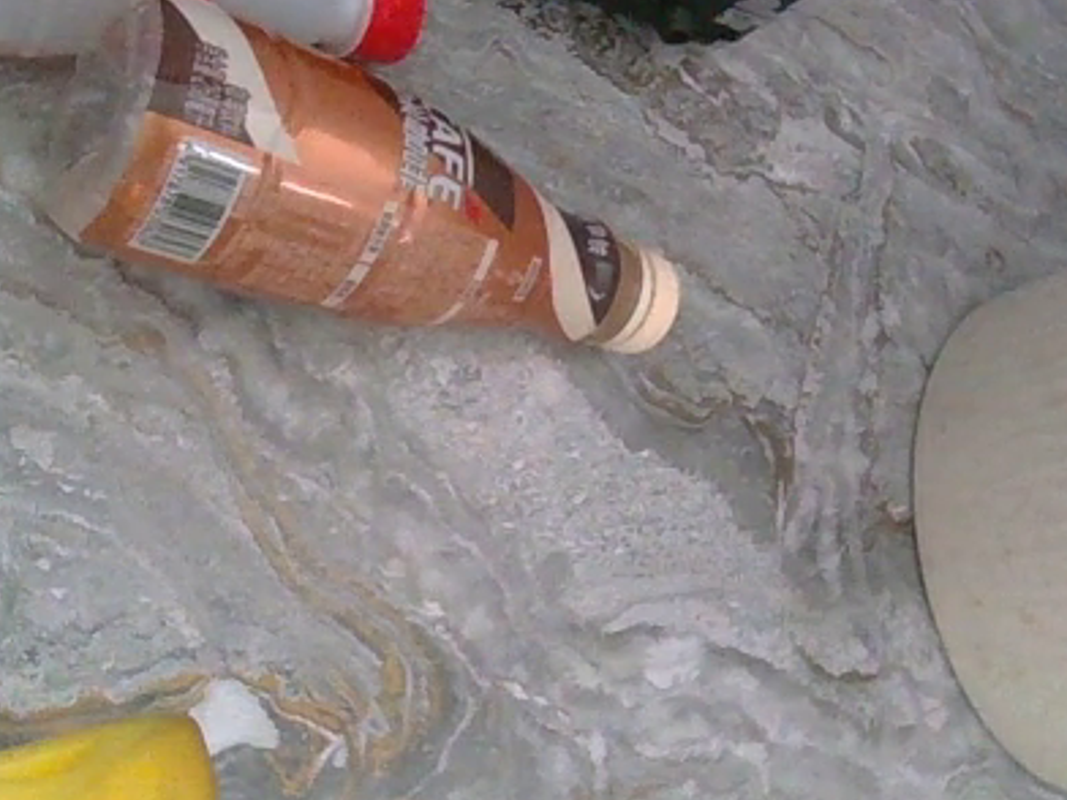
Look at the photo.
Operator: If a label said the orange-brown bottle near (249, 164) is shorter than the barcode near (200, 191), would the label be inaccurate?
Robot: yes
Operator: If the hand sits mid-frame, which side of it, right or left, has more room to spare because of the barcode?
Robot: right
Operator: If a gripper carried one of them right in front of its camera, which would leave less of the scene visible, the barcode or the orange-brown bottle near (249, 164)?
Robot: the orange-brown bottle
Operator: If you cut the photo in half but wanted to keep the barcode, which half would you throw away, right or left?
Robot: right
